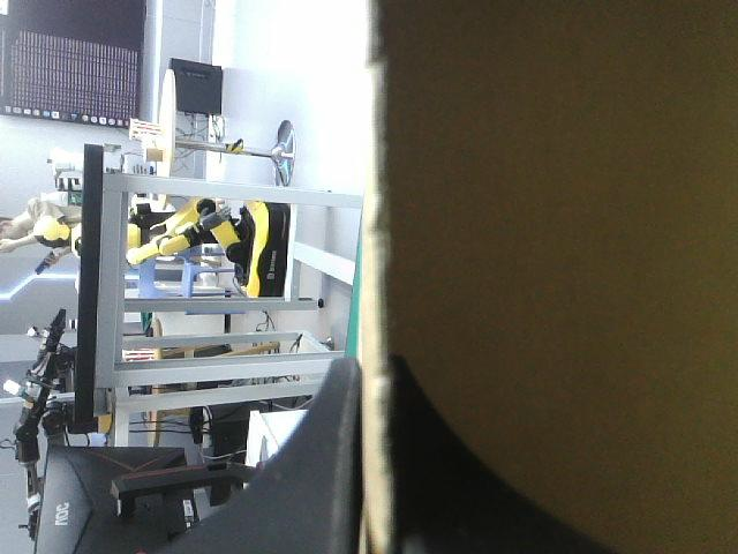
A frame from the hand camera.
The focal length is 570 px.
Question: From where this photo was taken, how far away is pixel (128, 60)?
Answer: approximately 522 centimetres

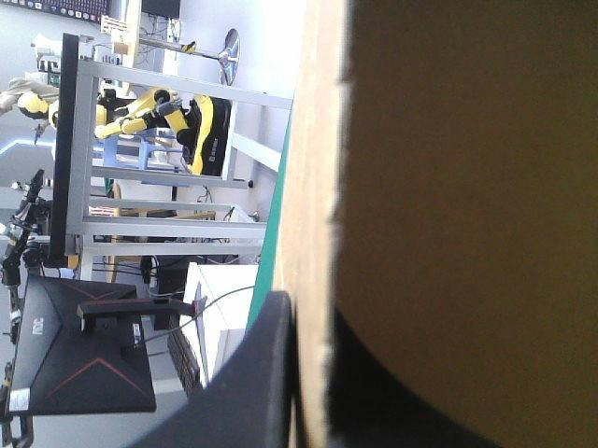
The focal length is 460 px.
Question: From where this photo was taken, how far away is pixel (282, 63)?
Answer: approximately 280 centimetres

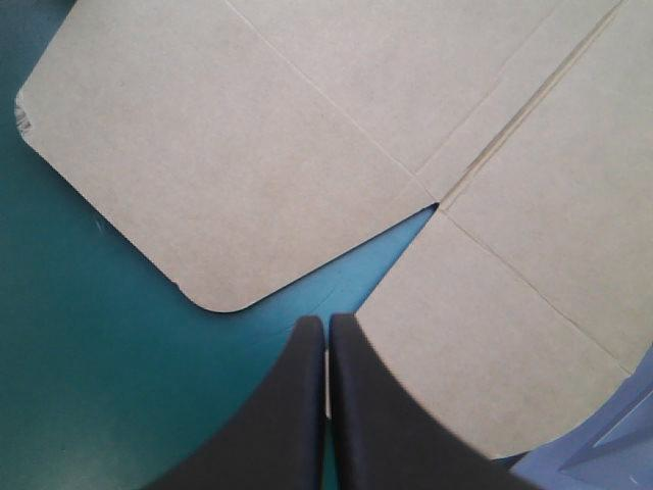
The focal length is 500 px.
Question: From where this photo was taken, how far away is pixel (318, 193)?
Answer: approximately 21 centimetres

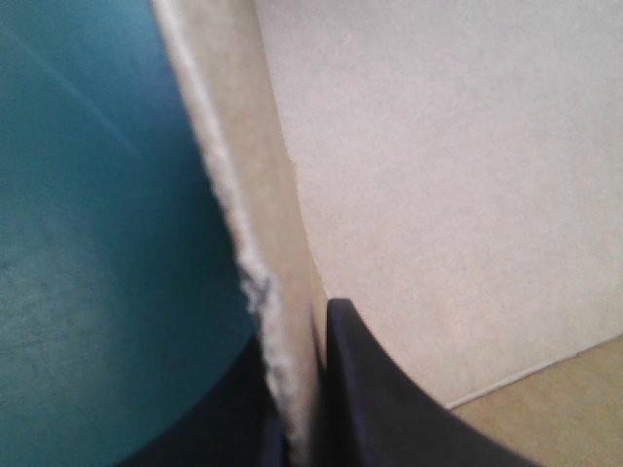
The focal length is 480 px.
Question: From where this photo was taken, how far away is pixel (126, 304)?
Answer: approximately 17 centimetres

